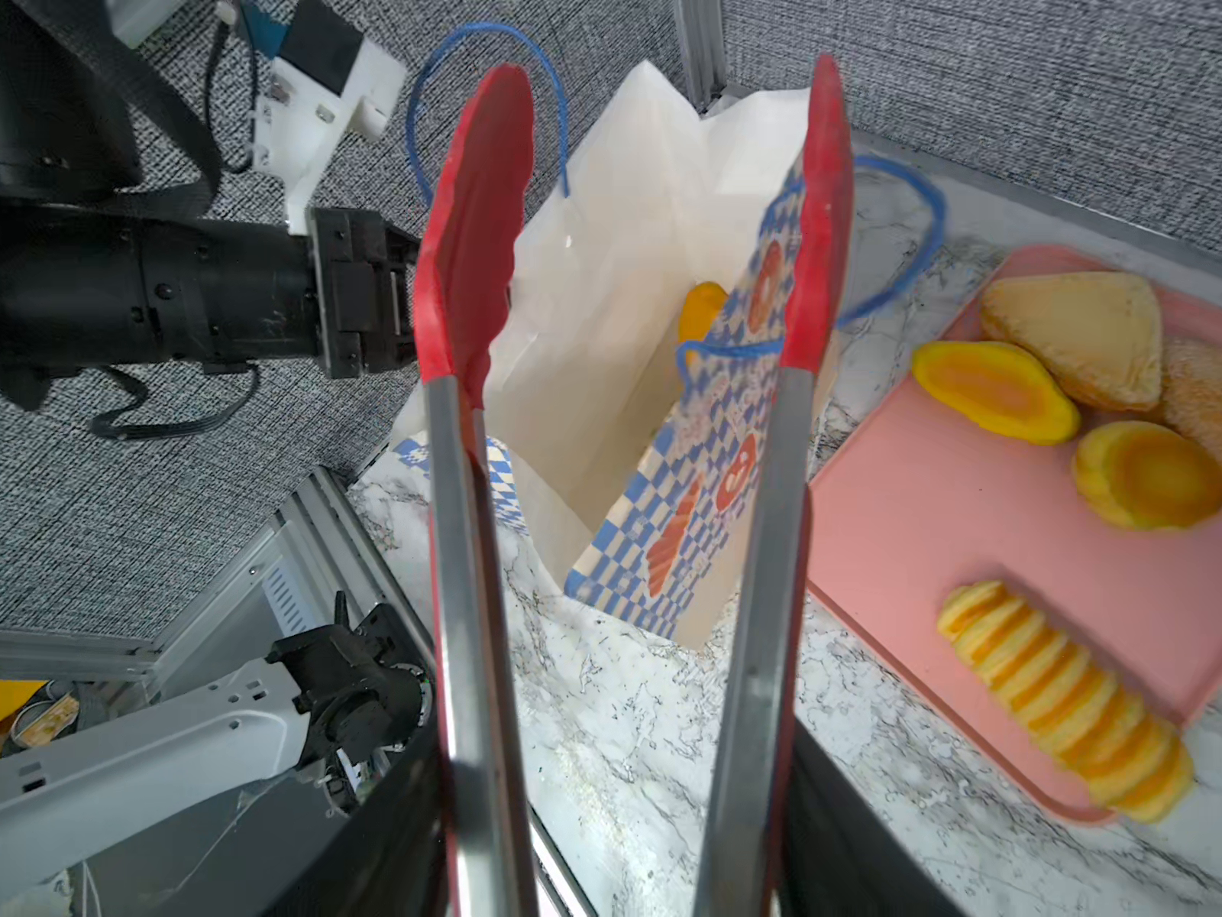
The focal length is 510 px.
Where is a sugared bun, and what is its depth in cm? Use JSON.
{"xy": [1212, 405], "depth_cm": 35.5}
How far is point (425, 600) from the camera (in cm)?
54.5
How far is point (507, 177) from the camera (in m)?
0.119
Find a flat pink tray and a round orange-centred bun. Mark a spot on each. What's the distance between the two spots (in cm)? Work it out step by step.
Flat pink tray: pixel (935, 516), depth ≈ 42.5 cm
Round orange-centred bun: pixel (1149, 476), depth ≈ 34.8 cm
Gap in the image plane ≈ 10.4 cm
Depth gap = 42.5 - 34.8 = 7.7 cm
Straight-line distance = √(gap in the image plane² + depth gap²) = √(10.4² + 7.7²) = 12.9 cm
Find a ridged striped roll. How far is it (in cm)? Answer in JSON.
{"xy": [1061, 698], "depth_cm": 32.7}
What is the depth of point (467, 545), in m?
0.083
